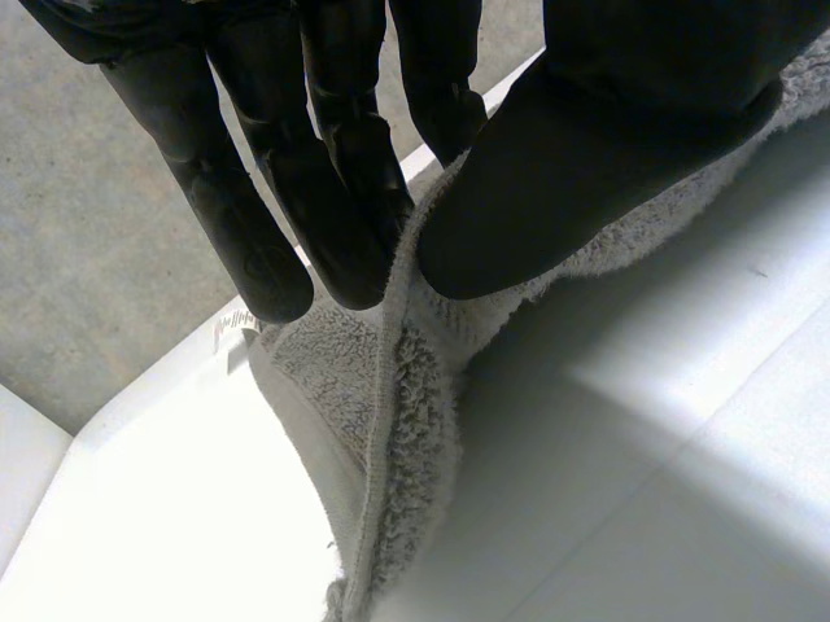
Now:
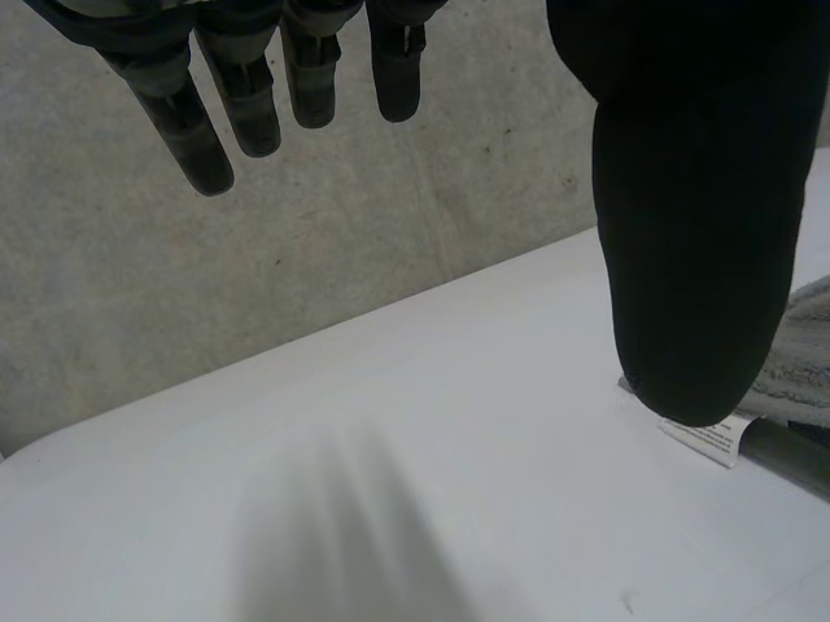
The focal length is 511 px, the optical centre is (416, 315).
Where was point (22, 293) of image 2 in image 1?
[17, 276]
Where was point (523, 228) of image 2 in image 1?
[499, 47]
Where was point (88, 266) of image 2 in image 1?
[69, 228]
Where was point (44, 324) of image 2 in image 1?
[53, 301]
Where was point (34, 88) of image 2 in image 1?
out of view
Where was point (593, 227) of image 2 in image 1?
hidden
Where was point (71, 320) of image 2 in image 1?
[77, 289]
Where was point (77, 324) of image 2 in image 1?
[84, 291]
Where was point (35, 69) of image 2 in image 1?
out of view
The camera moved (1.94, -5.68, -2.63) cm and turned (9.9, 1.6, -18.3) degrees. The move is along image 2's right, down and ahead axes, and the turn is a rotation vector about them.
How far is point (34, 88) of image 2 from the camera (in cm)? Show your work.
Match in image 1: out of view, so can't triangulate
Estimated depth: about 50.9 cm
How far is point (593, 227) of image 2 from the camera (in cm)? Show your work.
Match in image 1: hidden, so can't triangulate
Estimated depth: about 73.9 cm
